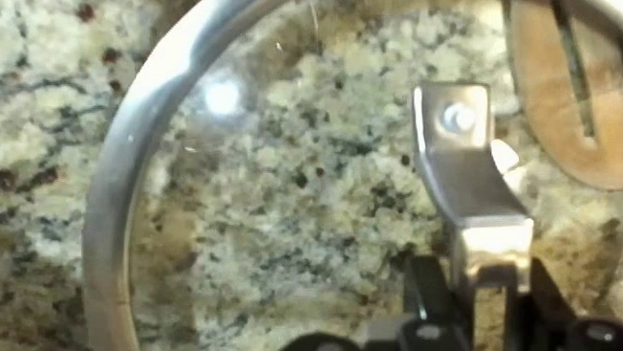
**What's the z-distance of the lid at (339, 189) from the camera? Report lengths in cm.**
The camera is 19.5 cm from the lid at (339, 189).

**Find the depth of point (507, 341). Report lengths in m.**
0.150 m from the camera.

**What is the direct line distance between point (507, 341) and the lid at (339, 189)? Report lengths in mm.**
66 mm or so.

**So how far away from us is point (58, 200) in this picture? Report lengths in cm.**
I'd say 18.7 cm.

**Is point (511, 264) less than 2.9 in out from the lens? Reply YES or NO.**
NO

